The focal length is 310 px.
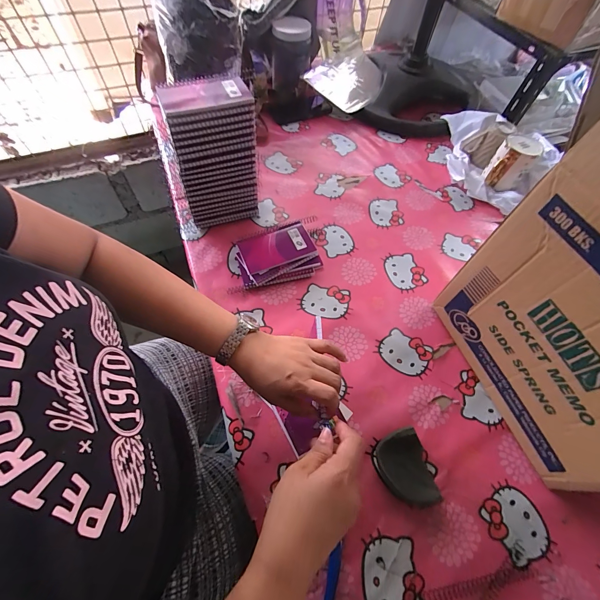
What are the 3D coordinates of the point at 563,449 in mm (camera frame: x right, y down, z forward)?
(327, 185, 382)

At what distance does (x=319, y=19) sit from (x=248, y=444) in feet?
3.772

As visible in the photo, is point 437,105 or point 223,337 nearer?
point 223,337

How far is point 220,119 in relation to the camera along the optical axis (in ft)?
1.528

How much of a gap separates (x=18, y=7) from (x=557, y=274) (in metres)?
1.147

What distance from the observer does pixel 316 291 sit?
562mm

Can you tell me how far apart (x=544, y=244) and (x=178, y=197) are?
654 mm

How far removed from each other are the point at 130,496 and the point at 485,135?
900 mm

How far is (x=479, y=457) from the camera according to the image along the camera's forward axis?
0.435 m

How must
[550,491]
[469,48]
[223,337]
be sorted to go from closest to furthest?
1. [223,337]
2. [550,491]
3. [469,48]

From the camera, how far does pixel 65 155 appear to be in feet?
3.113

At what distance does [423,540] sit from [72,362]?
0.441m

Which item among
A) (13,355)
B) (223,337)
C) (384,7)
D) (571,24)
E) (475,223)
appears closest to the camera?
(13,355)

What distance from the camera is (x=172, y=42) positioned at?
62.5cm

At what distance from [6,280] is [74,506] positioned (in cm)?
15.8

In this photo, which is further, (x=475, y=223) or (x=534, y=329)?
(x=475, y=223)

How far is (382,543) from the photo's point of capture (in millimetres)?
380

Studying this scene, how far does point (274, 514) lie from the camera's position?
26.1 cm

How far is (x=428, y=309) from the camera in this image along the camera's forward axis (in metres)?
0.556

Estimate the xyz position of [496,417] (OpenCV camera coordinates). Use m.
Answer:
(0.297, 0.177, 0.463)

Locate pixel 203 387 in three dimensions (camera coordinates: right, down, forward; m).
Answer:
(-0.164, 0.148, 0.523)

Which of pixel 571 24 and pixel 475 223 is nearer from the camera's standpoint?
pixel 475 223

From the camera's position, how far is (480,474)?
424mm
